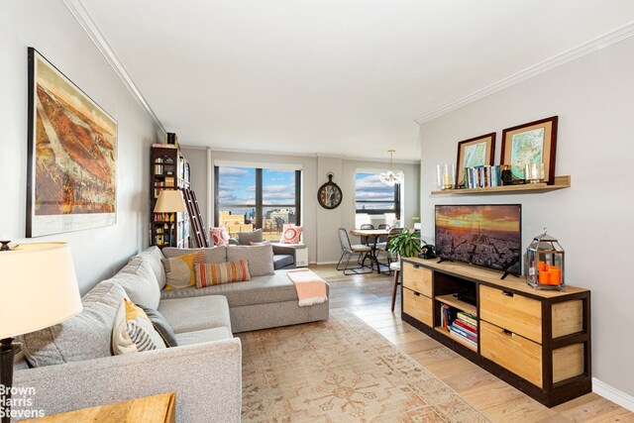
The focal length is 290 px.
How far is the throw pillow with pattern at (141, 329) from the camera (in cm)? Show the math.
Edges: (125, 297), (125, 354)
Real size ≈ 24.8 cm
Size in the image = 354 − 297 = 57 px
Depth = focal length × real size ÷ size in the image = 290 × 24.8 ÷ 57 = 126.2 cm
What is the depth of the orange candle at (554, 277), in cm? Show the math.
Edges: (554, 265), (556, 286)
Real size ≈ 13.8 cm
Size in the image = √((556 − 554)² + (286 − 265)²) = 21 px
Depth = focal length × real size ÷ size in the image = 290 × 13.8 ÷ 21 = 190.6 cm
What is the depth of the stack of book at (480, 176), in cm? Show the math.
Edges: (463, 177), (501, 175)
Real size ≈ 34.0 cm
Size in the image = √((501 − 463)² + (177 − 175)²) = 38 px
Depth = focal length × real size ÷ size in the image = 290 × 34.0 ÷ 38 = 259.5 cm
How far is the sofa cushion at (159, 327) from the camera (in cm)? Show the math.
Edges: (149, 307), (175, 346)
Real size ≈ 25.3 cm
Size in the image = √((175 − 149)² + (346 − 307)²) = 47 px
Depth = focal length × real size ÷ size in the image = 290 × 25.3 ÷ 47 = 156.1 cm
